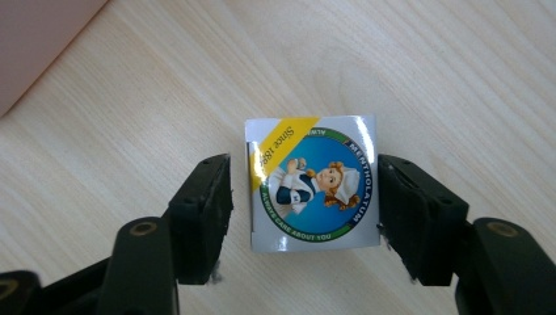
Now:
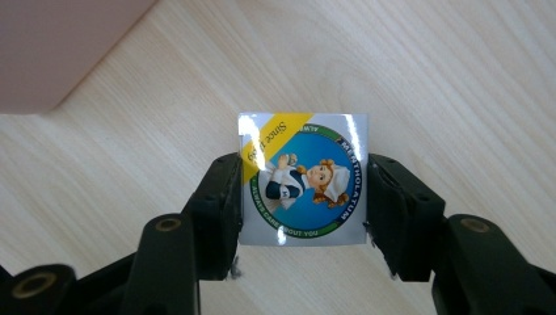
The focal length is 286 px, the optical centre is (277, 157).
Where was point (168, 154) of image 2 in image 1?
[138, 167]
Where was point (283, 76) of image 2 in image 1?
[272, 69]
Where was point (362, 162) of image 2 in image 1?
[373, 163]
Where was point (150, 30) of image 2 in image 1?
[113, 23]
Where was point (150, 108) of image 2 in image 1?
[115, 113]
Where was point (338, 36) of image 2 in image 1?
[335, 19]
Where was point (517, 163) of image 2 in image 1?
out of view
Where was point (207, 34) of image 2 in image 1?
[180, 24]
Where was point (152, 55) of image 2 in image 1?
[117, 52]
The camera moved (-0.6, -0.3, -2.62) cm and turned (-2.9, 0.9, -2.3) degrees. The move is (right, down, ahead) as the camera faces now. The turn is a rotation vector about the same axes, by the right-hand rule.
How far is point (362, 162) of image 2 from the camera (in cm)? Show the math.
Same point in image 1: (373, 163)
Lens distortion: small
Without the rotation = (373, 163) rotated by (2.9, -0.9, 2.3) degrees = (368, 152)
Parallax in y = 152 - 162 = -10 px
Pixels from centre = 152 - 157 = -5 px
Depth = (focal length * move down - pixels from centre * move ahead) / parallax = (286 * (-0.3) - (-5) * (-2.62)) / (-10) = (-85.8 - 13.1) / (-10) = -98.9 / (-10) = 9.9 cm
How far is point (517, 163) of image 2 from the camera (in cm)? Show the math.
Same point in image 1: out of view, so can't triangulate
Depth ≈ 19.0 cm
